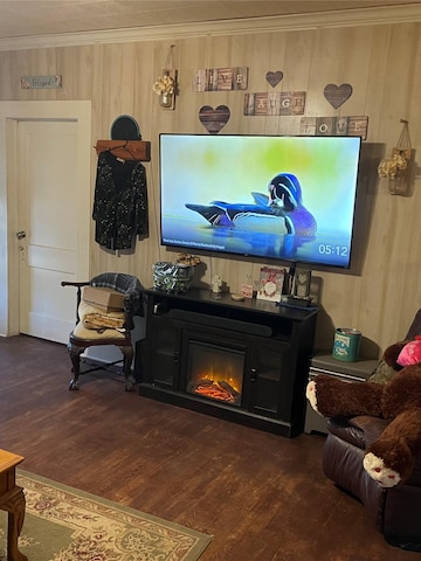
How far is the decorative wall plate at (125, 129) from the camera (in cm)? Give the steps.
Endpoints: (109, 134), (141, 134)
Real size: about 24.5 cm
Size in pixels = 141 - 109 = 32 px
Focal length: about 560 px
Distance = focal length * real size / size in pixels = 560 * 24.5 / 32 = 428.8 cm
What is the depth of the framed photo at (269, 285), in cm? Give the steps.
Endpoints: (274, 266), (268, 301)
Real size: about 23.6 cm
Size in pixels = sqrt((274 - 268)^2 + (301 - 266)^2) = 36 px
Distance = focal length * real size / size in pixels = 560 * 23.6 / 36 = 367.1 cm
